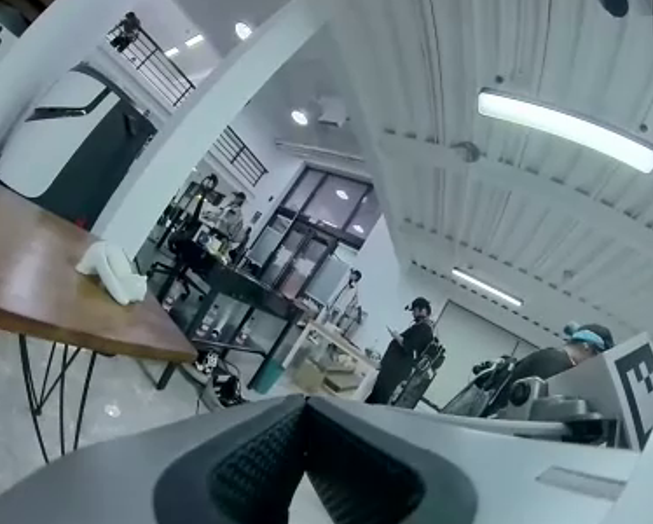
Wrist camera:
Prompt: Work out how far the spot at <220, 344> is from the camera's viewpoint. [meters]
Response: It's 1.674 meters away.

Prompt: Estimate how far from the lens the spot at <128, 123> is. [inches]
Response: I'd say 46.7 inches.

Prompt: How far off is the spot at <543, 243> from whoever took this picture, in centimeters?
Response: Estimated at 265.5 centimeters.

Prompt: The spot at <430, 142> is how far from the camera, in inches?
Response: The spot at <430, 142> sits about 96.1 inches away.

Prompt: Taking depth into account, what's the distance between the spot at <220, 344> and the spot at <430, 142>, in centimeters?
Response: It's about 260.7 centimeters.

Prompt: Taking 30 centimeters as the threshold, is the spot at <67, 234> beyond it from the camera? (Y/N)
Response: Y

